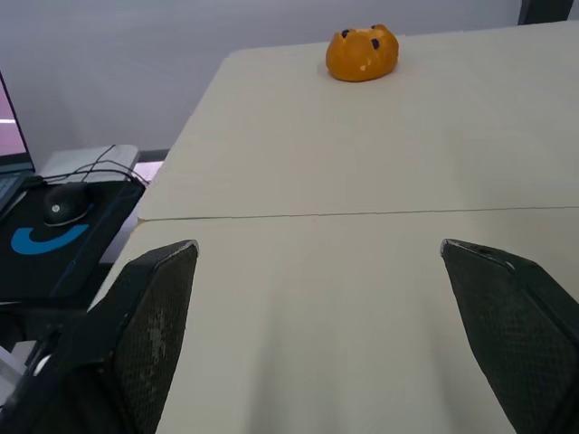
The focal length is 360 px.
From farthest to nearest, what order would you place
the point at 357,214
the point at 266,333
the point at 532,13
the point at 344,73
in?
the point at 532,13
the point at 344,73
the point at 357,214
the point at 266,333

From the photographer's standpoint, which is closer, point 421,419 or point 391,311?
point 421,419

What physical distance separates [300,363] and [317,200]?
0.123 m

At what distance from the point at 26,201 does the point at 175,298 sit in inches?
23.77

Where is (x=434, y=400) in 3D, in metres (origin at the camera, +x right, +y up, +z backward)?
(0.059, -0.075, -0.144)

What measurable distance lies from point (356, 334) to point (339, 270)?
1.63 inches

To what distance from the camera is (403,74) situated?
41.2 centimetres

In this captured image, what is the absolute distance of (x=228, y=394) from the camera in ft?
0.519

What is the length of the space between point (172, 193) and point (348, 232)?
148mm

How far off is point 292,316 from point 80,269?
0.354 meters

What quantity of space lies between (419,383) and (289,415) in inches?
2.25

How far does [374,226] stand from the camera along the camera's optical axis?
231mm

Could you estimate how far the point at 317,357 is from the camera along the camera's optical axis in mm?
167

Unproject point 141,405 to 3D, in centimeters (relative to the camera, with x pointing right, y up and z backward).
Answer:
(-2.7, -3.4, -6.3)

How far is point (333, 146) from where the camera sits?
1.017 ft

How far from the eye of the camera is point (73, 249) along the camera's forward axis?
1.500ft

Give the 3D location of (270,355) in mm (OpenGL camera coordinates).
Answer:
(-9, -67, -171)

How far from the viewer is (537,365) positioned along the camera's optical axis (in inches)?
2.52

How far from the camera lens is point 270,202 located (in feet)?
0.862

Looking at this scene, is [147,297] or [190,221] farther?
[190,221]

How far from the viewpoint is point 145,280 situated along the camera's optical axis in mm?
69

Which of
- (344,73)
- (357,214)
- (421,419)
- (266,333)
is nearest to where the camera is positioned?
(421,419)
